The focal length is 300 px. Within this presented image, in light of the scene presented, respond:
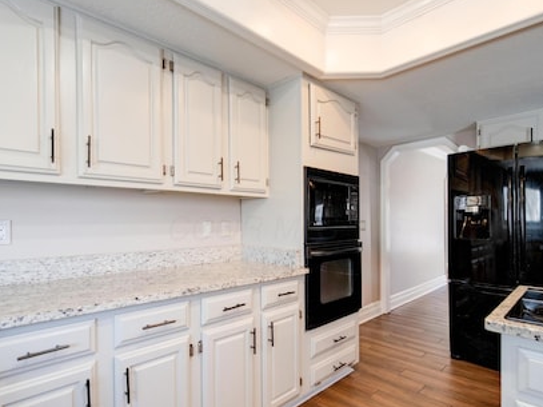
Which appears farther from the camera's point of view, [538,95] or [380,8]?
[538,95]

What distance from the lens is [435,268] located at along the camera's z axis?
228 inches

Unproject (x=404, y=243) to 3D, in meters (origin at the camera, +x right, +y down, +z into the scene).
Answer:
(2.02, 0.64, 4.72)

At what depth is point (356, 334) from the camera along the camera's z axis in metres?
2.52

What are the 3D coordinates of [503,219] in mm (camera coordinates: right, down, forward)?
(1869, 148, 2573)

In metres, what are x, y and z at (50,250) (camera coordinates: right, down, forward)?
(-1.19, 0.26, 1.53)

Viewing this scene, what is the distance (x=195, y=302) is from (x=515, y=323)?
1.25 metres

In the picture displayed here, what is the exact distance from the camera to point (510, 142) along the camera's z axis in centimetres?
306

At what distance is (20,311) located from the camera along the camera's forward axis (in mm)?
978

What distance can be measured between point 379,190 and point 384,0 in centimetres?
259

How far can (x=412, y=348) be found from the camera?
9.83 feet

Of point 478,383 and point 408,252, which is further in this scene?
point 408,252

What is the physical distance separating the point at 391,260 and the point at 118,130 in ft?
12.8

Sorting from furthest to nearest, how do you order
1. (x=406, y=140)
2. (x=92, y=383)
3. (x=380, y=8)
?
(x=406, y=140)
(x=380, y=8)
(x=92, y=383)

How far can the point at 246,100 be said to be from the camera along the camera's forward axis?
2.20 metres

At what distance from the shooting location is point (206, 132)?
194 cm

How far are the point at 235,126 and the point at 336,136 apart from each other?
0.81m

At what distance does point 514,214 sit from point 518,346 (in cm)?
194

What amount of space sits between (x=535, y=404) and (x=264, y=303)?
1.18 m

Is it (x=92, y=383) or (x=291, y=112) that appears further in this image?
(x=291, y=112)

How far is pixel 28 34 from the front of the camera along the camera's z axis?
52.9 inches

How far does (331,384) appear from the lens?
2.28 meters

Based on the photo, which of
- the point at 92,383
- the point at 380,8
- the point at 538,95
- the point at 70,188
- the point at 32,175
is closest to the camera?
the point at 92,383
